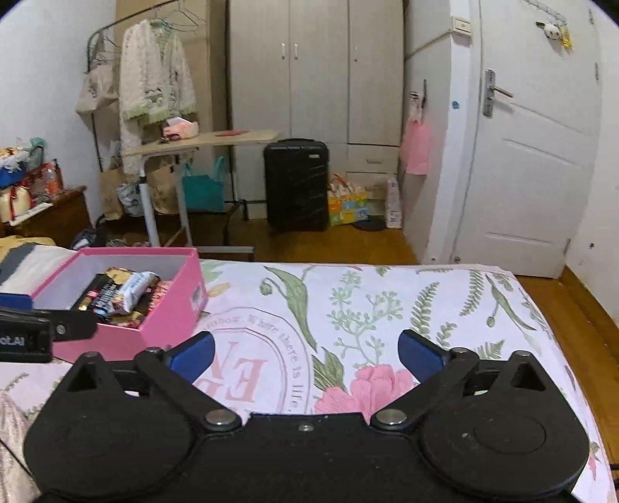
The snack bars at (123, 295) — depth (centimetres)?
33.7 cm, roughly.

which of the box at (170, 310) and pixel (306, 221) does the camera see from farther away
My answer is pixel (306, 221).

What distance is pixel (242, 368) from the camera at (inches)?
It's 15.0 in away.

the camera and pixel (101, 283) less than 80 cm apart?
Yes.

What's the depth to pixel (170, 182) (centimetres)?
Looks like 145.9 cm.

